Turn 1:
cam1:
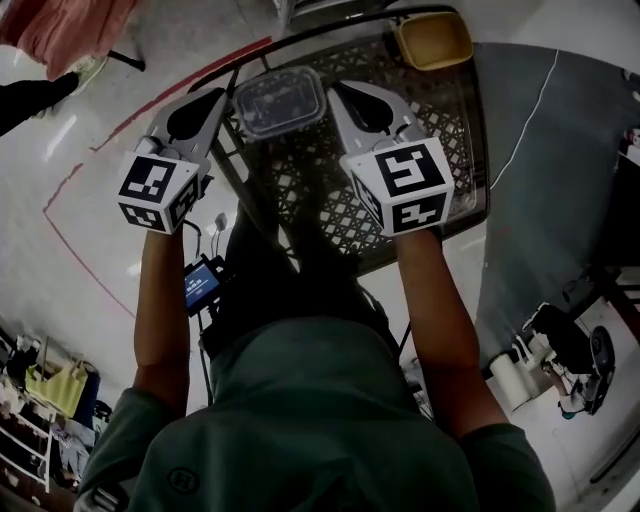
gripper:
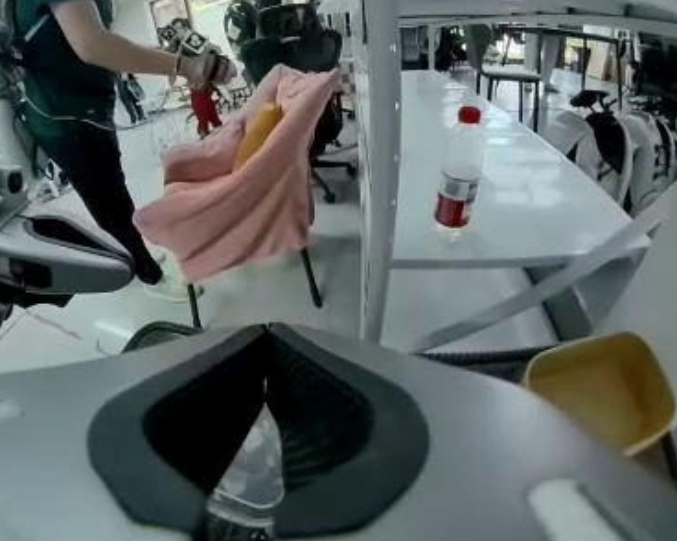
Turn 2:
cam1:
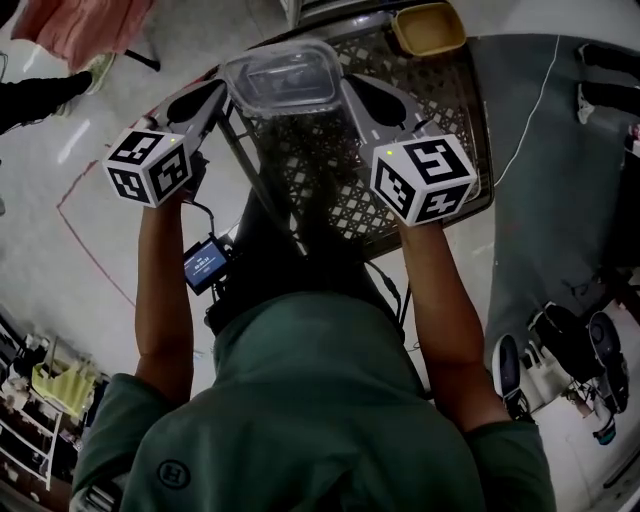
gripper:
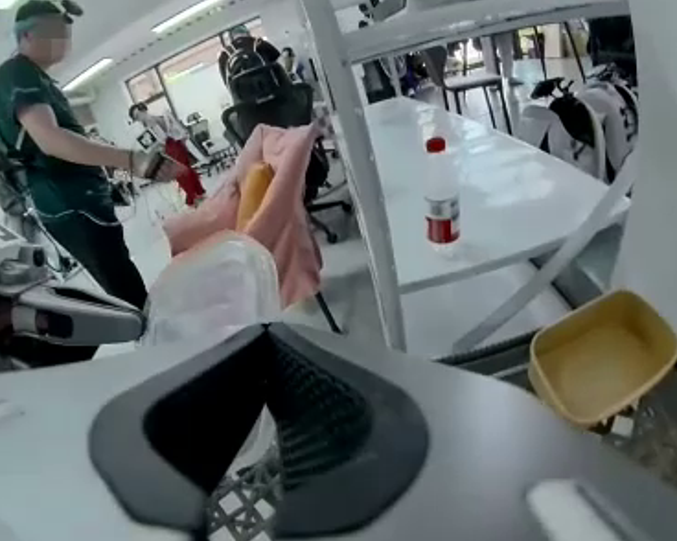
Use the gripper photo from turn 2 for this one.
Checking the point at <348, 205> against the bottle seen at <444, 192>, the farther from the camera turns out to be the point at <348, 205>.
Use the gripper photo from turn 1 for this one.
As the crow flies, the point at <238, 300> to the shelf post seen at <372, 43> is 106.6 cm.
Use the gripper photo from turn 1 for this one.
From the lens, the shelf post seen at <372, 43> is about 20.9 cm away.
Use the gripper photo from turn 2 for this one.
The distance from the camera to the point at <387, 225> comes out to 39.0 cm.
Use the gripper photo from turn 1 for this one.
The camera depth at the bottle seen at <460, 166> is 38.2 cm.
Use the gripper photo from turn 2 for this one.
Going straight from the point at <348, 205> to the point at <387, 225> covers 168.4 cm.
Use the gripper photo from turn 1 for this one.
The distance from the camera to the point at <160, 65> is 48.5 cm.
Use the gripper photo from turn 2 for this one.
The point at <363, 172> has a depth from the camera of 33.5 cm.
